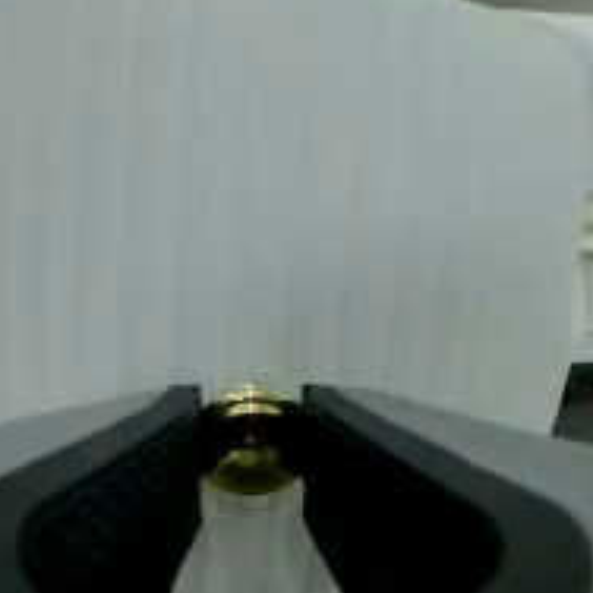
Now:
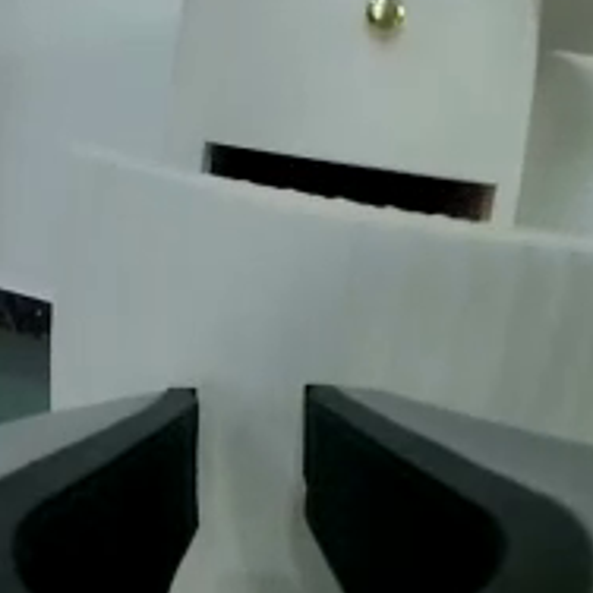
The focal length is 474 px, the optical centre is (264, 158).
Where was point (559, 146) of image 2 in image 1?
hidden
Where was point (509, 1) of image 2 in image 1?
out of view
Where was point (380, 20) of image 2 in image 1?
out of view
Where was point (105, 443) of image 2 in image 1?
on the gripper
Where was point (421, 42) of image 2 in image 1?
out of view
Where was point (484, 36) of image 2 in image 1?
out of view
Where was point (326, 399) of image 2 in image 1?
on the gripper
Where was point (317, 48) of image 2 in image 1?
out of view
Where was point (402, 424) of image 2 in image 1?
on the gripper
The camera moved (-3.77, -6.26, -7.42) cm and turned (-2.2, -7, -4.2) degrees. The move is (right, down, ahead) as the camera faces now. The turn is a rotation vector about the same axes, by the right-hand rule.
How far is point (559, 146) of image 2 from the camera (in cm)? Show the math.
Same point in image 1: hidden, so can't triangulate
Depth ≈ 80.4 cm
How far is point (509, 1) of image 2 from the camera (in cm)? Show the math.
Same point in image 1: out of view, so can't triangulate
Depth ≈ 36.0 cm
